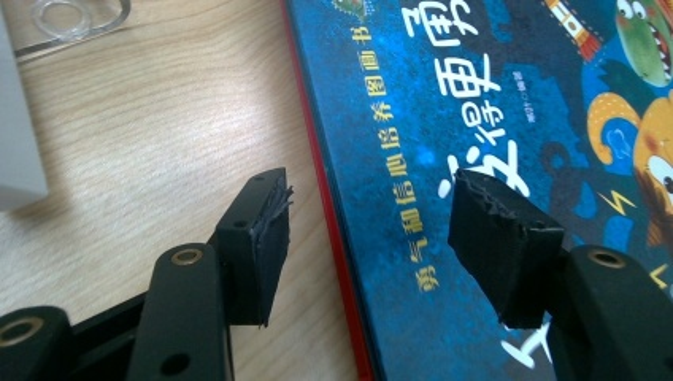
How much further from the lens than the point at x=256, y=221 is the blue cover at x=476, y=96? A rough figure will do.

Approx. 6 centimetres

How much further from the lens than the point at x=196, y=283 is the point at x=492, y=113? A rough figure will do.

Approx. 7 centimetres

How much further from the lens than the point at x=119, y=316 is the point at x=446, y=169? A rough figure will do.

Approx. 5 centimetres

Please give distance of the point at x=196, y=283 from the point at x=564, y=26. A rough figure will do.

Approx. 19 centimetres

Depth check: is the point at x=365, y=357 in front of the point at x=564, y=26 from the camera's point of view?

Yes

From the point at x=446, y=169, how far is the point at x=256, y=221? A rough figure will do.

Approx. 7 centimetres

